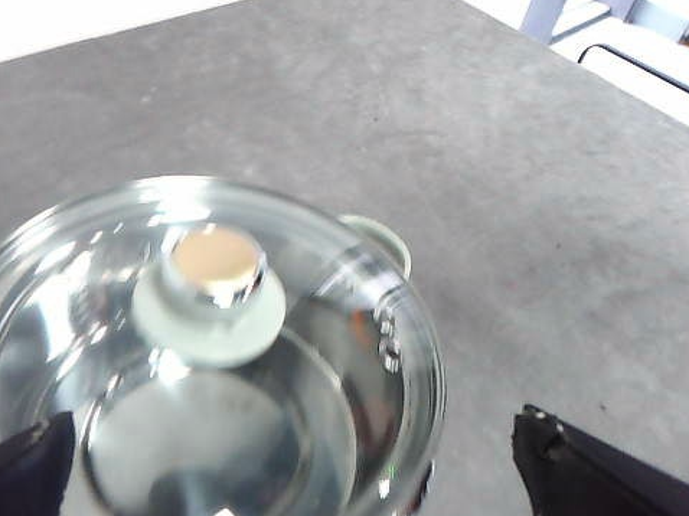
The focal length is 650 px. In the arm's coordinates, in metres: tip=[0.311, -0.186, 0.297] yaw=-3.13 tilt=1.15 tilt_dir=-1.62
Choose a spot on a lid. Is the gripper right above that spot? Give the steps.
Lid: at (85, 327)
Where the gripper would land: below the picture
Error right in the picture ~ -0.102 m
Error up in the picture ~ 0.188 m
Picture right, in the arm's axes = (cos(yaw), sin(yaw)) = (cos(-3.13), sin(-3.13)) = (-1.000, -0.012)
Picture up, in the arm's axes = (-sin(yaw), cos(yaw)) = (0.012, -1.000)
Move = error right * picture right + error up * picture up = -0.102 * (-1.000, -0.012) + 0.188 * (0.012, -1.000) = (0.104, -0.187) m
New position = tip + move = (0.311, -0.186) + (0.104, -0.187) = (0.415, -0.373) m
Length of the move = sqrt(0.104**2 + (-0.187)**2) = 0.214 m
Lined up (within 0.02 m)? 0.214 >= 0.02, so no
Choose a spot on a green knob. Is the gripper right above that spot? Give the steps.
Green knob: at (208, 290)
Where the gripper would land: below the picture
Error right in the picture ~ -0.027 m
Error up in the picture ~ 0.126 m
Picture right, in the arm's axes = (cos(yaw), sin(yaw)) = (cos(-3.13), sin(-3.13)) = (-1.000, -0.012)
Picture up, in the arm's axes = (-sin(yaw), cos(yaw)) = (0.012, -1.000)
Move = error right * picture right + error up * picture up = -0.027 * (-1.000, -0.012) + 0.126 * (0.012, -1.000) = (0.029, -0.126) m
New position = tip + move = (0.311, -0.186) + (0.029, -0.126) = (0.340, -0.312) m
Length of the move = sqrt(0.029**2 + (-0.126)**2) = 0.129 m
Lined up (within 0.02 m)? 0.129 >= 0.02, so no
